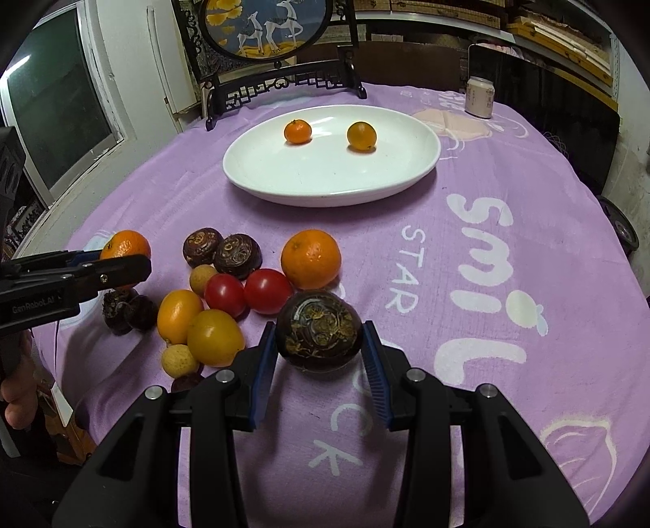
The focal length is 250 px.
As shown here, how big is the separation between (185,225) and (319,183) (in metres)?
0.152

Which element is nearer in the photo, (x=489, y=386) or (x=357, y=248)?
(x=489, y=386)

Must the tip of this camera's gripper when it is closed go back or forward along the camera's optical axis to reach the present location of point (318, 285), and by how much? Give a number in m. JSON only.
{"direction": "forward", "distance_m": 0.031}

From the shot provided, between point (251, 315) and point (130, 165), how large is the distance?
1401 millimetres

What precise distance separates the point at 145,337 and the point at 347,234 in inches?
7.44

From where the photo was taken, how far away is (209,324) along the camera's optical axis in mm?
132

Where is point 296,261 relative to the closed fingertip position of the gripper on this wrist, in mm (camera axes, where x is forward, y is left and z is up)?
(25, 17, 39)

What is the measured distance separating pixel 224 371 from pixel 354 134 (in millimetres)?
279

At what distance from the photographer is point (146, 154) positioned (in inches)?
41.31

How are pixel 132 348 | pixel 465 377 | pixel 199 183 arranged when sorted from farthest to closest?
1. pixel 199 183
2. pixel 132 348
3. pixel 465 377

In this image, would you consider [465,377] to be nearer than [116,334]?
Yes

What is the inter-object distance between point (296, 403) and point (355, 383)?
0.035m

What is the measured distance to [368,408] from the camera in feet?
0.391

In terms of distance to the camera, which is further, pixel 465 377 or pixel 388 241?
pixel 388 241

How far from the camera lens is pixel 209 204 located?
0.260m

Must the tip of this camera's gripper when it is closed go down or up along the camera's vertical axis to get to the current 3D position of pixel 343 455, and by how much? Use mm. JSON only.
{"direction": "down", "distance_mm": 63}

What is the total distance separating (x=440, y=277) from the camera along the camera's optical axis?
0.167 m

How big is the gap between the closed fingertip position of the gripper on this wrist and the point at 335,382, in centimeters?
3.2

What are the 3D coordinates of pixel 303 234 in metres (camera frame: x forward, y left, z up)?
(0.162, 0.012, 0.020)

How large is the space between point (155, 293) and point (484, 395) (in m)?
0.238

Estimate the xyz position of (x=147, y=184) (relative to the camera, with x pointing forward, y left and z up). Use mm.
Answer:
(339, 301, 140)

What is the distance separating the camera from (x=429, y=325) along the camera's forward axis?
0.478ft

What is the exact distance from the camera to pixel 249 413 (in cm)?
6.2

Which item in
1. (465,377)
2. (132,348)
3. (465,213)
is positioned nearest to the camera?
(465,377)

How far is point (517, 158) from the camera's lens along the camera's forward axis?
0.853 feet

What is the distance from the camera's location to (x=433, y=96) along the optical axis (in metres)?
0.479

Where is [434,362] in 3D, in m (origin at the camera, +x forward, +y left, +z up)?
(0.131, -0.067, -0.058)
